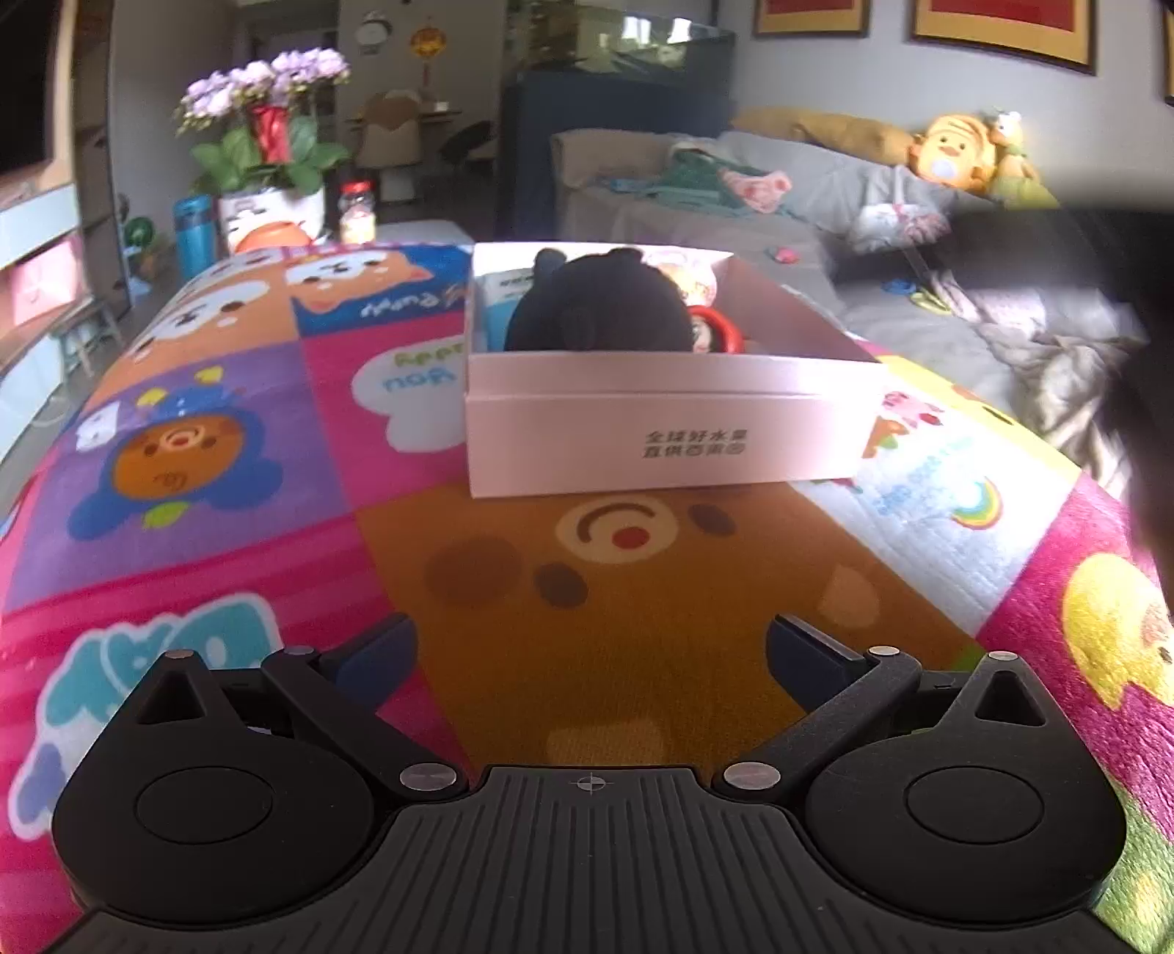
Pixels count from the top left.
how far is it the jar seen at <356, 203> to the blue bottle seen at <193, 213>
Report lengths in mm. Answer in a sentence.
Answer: The distance separating the jar seen at <356, 203> and the blue bottle seen at <193, 213> is roughly 547 mm.
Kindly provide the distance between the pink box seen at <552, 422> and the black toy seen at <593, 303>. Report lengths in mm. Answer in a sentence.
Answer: The Euclidean distance from the pink box seen at <552, 422> to the black toy seen at <593, 303> measures 51 mm.
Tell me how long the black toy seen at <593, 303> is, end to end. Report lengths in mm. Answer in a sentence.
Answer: The estimated length of the black toy seen at <593, 303> is 68 mm.
